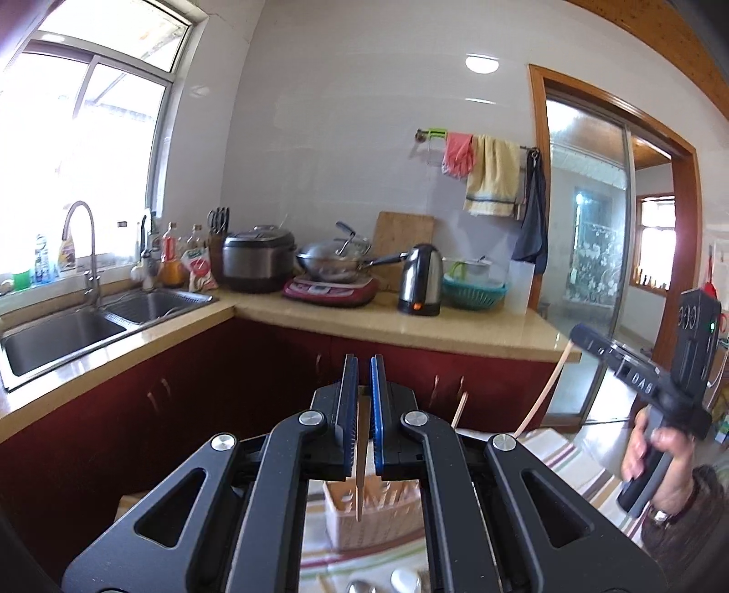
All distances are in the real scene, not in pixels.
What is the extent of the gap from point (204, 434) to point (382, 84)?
1662mm

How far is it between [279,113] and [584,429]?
2759 mm

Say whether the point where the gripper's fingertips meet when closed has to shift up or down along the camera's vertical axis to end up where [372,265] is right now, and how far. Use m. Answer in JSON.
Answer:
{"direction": "up", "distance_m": 0.133}

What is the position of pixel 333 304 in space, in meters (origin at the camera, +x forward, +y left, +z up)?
(0.918, 0.102, -0.034)

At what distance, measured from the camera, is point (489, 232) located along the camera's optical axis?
116.8 cm

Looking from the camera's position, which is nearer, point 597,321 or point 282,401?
point 282,401

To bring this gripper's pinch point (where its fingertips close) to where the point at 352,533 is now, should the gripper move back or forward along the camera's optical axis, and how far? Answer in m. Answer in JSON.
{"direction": "forward", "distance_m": 0.137}

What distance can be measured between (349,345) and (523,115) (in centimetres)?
132.3

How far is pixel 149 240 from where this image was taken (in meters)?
0.911

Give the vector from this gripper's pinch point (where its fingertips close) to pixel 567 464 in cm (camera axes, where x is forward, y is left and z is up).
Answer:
(30.4, -47.6, -36.3)

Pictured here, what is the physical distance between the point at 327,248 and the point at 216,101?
1202 millimetres

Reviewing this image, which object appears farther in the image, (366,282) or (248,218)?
(248,218)

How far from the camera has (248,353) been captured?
2.930 ft

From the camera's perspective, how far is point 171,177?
1.038 m

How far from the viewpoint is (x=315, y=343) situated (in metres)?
0.827

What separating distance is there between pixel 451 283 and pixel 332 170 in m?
0.788

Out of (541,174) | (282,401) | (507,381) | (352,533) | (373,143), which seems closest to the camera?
(352,533)

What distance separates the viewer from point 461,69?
3.316ft

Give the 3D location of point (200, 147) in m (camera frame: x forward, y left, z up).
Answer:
(1.168, 0.883, 0.792)

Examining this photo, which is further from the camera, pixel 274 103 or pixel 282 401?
pixel 274 103

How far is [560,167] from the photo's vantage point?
112.2cm

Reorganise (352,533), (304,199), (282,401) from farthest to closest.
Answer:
(304,199) > (282,401) > (352,533)

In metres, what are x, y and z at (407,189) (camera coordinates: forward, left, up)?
(1.215, -0.196, 0.478)

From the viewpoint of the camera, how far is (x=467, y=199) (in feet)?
3.642

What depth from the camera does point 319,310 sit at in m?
0.882

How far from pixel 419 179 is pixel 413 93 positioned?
46.3 centimetres

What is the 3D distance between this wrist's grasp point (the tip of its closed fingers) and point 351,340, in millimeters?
675
